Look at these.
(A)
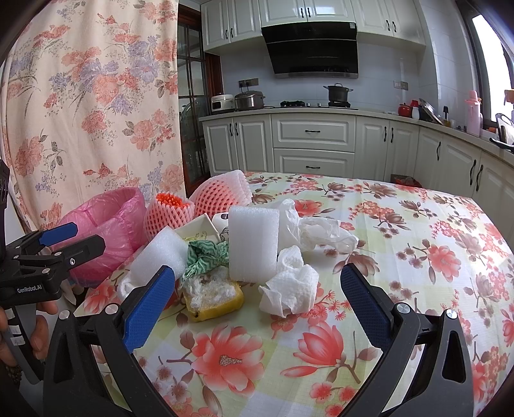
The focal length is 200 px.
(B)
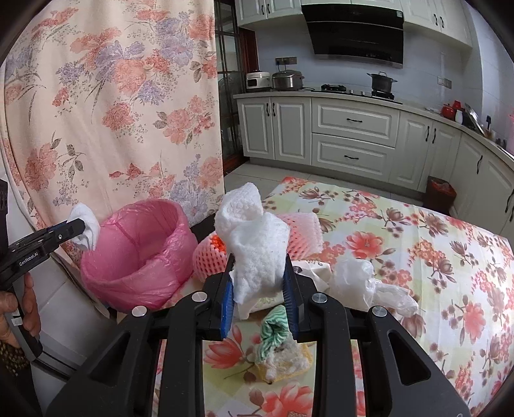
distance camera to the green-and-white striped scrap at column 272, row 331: 19 cm
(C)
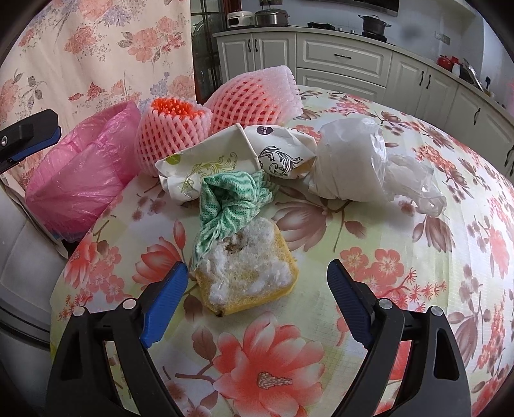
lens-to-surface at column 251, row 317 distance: 12 cm
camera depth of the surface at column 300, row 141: 17 cm
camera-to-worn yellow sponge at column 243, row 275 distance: 12 cm
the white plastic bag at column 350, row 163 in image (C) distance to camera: 14 cm
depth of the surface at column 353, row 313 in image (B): 7 cm
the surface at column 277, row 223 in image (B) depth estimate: 12 cm
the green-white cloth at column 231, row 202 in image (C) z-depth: 12 cm
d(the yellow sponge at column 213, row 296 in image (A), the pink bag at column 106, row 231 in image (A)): 22 cm
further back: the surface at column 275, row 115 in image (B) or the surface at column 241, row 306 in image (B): the surface at column 275, row 115 in image (B)
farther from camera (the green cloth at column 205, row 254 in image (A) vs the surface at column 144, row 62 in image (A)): the surface at column 144, row 62 in image (A)
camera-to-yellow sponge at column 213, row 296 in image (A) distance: 20 cm
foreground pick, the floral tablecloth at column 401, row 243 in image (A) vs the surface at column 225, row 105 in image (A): the floral tablecloth at column 401, row 243 in image (A)
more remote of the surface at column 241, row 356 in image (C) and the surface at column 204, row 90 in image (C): the surface at column 204, row 90 in image (C)
